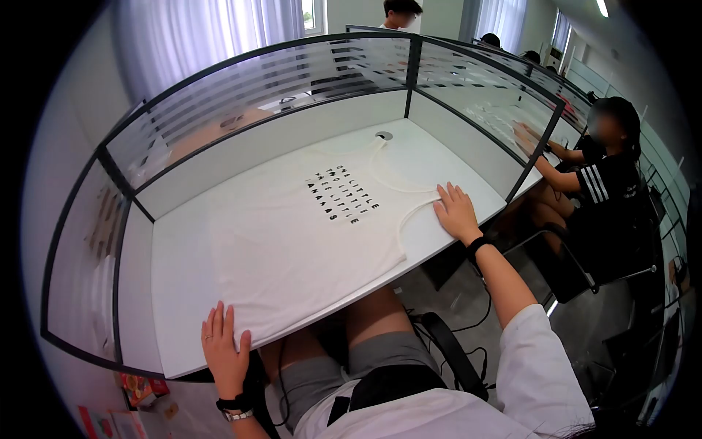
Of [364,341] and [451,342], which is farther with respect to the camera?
[364,341]

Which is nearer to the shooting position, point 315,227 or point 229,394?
point 229,394

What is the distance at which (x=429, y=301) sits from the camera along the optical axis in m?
1.238

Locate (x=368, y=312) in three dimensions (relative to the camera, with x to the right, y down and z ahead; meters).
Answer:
(0.012, 0.211, 0.588)

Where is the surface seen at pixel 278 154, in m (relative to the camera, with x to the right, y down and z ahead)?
(-0.260, -0.247, 0.621)

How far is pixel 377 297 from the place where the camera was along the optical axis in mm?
609

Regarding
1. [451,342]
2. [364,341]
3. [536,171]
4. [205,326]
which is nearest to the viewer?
[205,326]

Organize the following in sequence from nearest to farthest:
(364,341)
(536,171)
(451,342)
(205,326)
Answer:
(205,326)
(451,342)
(364,341)
(536,171)

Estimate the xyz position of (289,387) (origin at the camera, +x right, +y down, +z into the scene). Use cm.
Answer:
(-17.7, 36.5, 42.6)

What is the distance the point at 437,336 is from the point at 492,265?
21.8cm

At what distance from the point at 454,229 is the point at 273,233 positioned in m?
0.402

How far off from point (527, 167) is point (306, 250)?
587mm

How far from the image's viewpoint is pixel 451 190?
545mm

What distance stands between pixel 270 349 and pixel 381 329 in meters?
0.296

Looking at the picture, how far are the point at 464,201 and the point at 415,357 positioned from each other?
0.413 m

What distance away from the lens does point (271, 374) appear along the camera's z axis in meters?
0.464

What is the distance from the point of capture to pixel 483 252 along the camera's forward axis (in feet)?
1.288

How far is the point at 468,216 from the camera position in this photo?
19.32 inches

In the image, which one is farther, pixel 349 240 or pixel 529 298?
pixel 349 240

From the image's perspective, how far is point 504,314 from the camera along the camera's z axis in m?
0.305

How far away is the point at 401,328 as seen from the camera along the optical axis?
0.561 m

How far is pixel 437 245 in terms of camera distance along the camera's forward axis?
0.477m

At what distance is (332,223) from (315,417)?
445mm
